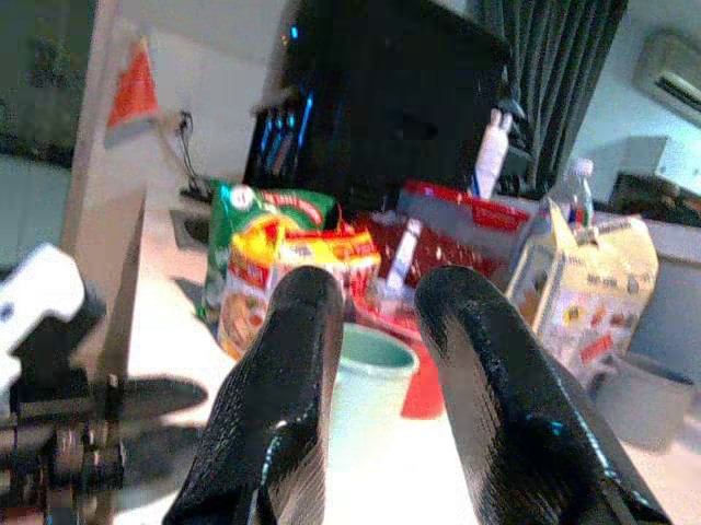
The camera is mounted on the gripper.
Measure the straight-line distance from the point at (578,267) to the point at (309,392). I need it in cm.
Somewhere around 48.1 cm.
Depth of the point at (180,244) from the viewer in cm?
About 88.5 cm from the camera.
The point at (65,349) vs the point at (309,392): is the first one farther from the camera?
yes
Camera distance of the point at (265,325) in cm?
That's 7.9 cm.
Estimate depth: the point at (295,214). I need it in cm.
Its depth is about 52.3 cm.
